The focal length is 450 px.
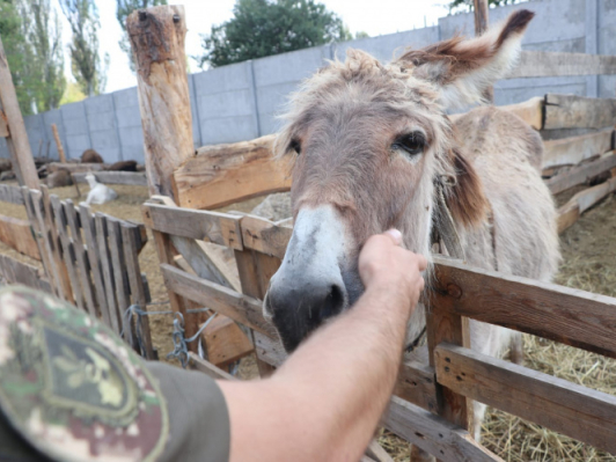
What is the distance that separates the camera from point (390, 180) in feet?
5.65

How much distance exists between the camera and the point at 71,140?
24336 millimetres

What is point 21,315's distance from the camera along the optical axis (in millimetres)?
521

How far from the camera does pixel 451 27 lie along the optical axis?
9274mm

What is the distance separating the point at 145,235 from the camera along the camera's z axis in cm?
325

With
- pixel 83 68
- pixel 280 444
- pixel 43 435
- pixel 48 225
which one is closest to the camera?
pixel 43 435

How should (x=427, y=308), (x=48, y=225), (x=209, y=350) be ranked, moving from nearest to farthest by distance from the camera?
(x=427, y=308)
(x=209, y=350)
(x=48, y=225)

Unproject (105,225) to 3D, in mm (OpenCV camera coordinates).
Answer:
(-1515, -44, 3409)

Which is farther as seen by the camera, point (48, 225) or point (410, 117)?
point (48, 225)

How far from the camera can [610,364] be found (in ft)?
10.7

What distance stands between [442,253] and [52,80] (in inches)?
1512

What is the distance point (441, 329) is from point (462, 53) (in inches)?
51.4

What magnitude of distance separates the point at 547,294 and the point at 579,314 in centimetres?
10

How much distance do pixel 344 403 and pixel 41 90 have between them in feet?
110

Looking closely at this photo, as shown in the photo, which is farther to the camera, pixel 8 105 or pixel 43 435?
pixel 8 105

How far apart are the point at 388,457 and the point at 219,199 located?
79.2 inches

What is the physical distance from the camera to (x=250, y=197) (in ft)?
11.6

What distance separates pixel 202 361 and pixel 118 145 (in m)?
19.6

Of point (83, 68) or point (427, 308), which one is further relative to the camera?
point (83, 68)

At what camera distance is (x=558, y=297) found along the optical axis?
1.29 meters

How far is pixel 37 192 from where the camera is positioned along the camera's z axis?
4.37 m

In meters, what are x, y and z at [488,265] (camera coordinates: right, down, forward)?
(0.98, 0.19, 2.46)

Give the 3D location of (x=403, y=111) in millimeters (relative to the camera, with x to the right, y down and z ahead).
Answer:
(388, -484, 1832)
